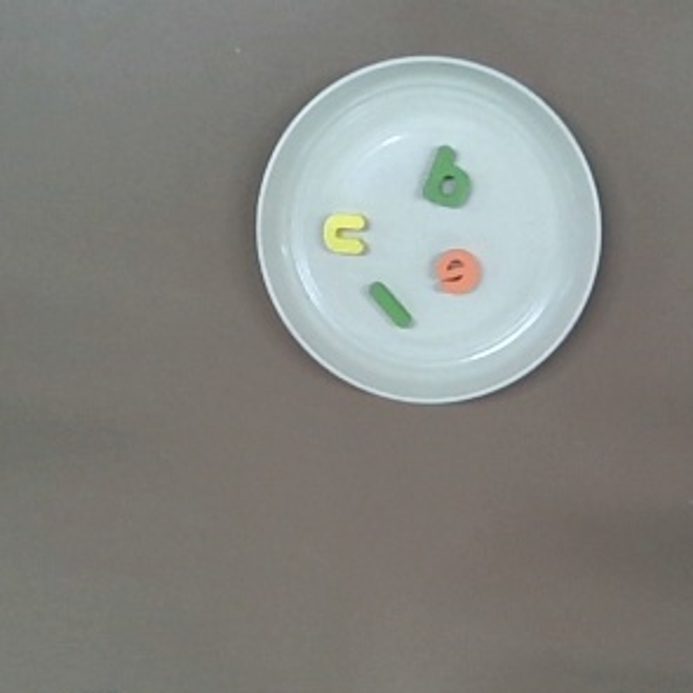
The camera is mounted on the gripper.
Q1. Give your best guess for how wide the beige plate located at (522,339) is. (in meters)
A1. ~0.199 m

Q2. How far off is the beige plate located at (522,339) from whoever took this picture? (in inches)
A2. ~21.7 in

